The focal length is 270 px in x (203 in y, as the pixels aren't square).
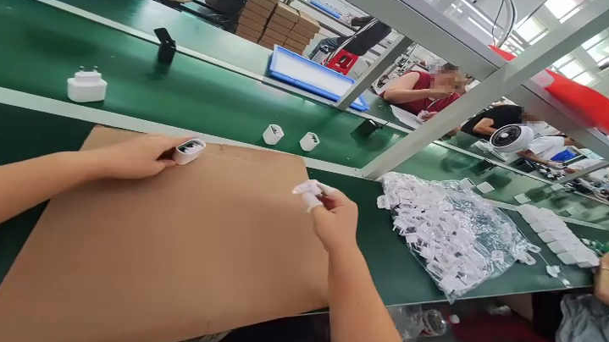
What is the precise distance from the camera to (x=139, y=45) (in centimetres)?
71.1

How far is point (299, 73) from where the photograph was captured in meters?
0.991

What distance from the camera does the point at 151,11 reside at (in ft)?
3.022

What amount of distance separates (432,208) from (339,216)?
440mm

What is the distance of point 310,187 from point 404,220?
333mm

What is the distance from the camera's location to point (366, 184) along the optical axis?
0.732 metres

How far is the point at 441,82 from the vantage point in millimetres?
1383

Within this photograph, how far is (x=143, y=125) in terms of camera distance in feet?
1.559

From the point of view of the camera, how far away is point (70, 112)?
44.7 centimetres

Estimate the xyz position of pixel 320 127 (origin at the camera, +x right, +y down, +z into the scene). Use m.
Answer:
(0.061, -0.208, 0.935)

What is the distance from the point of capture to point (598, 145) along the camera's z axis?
768 millimetres

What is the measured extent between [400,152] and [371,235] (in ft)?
0.863

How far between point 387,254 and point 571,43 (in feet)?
2.015

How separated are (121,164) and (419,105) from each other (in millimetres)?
1493

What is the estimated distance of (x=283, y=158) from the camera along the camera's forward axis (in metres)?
0.623

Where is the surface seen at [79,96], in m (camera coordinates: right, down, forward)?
(-0.377, -0.169, 0.477)

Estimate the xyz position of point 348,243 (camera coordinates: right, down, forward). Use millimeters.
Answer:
(62, 131, 377)
